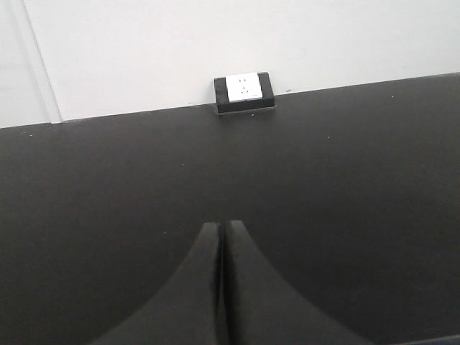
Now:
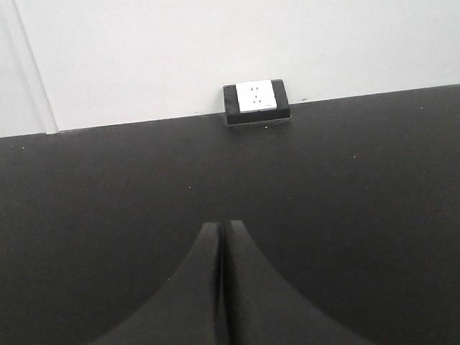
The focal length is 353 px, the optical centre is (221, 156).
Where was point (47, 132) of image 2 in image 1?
[52, 122]
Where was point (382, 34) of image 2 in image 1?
[357, 31]
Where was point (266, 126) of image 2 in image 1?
[252, 114]
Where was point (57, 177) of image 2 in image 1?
[65, 159]
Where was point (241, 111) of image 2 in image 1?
[230, 100]
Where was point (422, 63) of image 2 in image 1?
[395, 57]
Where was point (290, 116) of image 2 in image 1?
[275, 105]
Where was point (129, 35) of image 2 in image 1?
[128, 32]
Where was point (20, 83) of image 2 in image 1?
[27, 77]
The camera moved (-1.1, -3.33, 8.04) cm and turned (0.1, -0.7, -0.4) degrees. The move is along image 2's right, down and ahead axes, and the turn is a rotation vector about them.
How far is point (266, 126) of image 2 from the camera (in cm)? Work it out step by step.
Same point in image 1: (252, 114)
Lens distortion: small
Without the rotation = (252, 114) rotated by (-0.1, 0.7, 0.4) degrees = (257, 115)
Shift in y = 115 - 126 = -11 px
Pixels from centre = 115 - 156 = -41 px
Depth = (focal length * move down - pixels from centre * move ahead) / shift = (353 * (-3.33) - (-41) * 8.04) / (-11) = (-1175.49 - (-329.64)) / (-11) = -845.85 / (-11) = 76.9 cm
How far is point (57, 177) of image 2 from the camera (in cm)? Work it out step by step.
Same point in image 1: (65, 159)
Lens distortion: small
Without the rotation = (65, 159) rotated by (-0.1, 0.7, 0.4) degrees = (70, 159)
Shift in y = 159 - 177 = -18 px
Pixels from centre = 159 - 156 = 3 px
Depth = (focal length * move down - pixels from centre * move ahead) / shift = (353 * (-3.33) - 3 * 8.04) / (-18) = (-1175.49 - 24.12) / (-18) = -1199.61 / (-18) = 66.6 cm
